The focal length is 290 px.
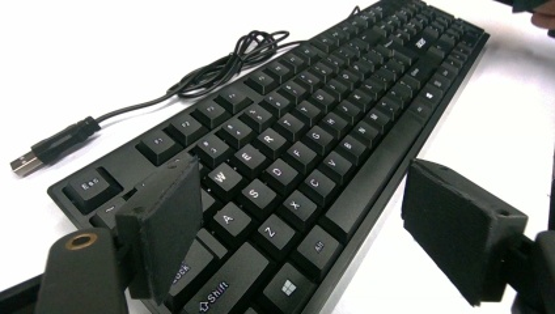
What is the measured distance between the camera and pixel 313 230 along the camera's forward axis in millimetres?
137

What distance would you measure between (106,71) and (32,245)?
138mm

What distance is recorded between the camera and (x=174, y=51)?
0.246 metres

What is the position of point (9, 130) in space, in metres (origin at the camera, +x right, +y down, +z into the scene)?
(-0.161, -0.016, 0.169)

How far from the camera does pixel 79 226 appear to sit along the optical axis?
0.122 metres

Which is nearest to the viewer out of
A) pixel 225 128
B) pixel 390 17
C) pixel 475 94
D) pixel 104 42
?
pixel 225 128

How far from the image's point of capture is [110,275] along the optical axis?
4.9 cm

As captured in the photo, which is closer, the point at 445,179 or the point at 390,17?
the point at 445,179

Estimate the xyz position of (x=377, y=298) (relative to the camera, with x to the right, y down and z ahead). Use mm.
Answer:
(49, 69, 137)

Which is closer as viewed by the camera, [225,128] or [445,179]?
[445,179]

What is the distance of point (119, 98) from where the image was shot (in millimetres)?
200

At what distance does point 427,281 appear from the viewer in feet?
0.481

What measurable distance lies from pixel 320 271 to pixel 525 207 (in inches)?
6.46

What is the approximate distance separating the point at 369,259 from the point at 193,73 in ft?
0.588

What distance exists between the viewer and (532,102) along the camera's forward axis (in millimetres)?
279

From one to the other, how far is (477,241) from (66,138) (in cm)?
19.3

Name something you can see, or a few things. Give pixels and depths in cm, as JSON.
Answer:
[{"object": "loose USB plug", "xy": [26, 164], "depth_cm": 15.0}, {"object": "keyboard", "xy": [314, 144], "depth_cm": 17.2}]

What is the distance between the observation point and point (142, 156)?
0.149 meters
